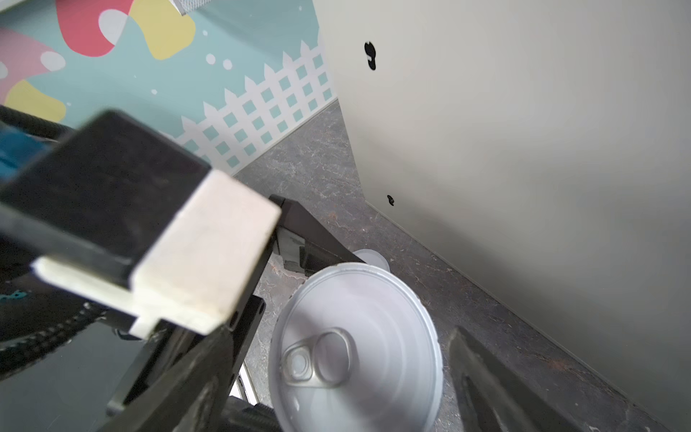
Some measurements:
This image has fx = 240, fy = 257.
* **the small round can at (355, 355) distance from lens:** 88 millimetres
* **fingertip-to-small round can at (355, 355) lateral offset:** right 7 millimetres
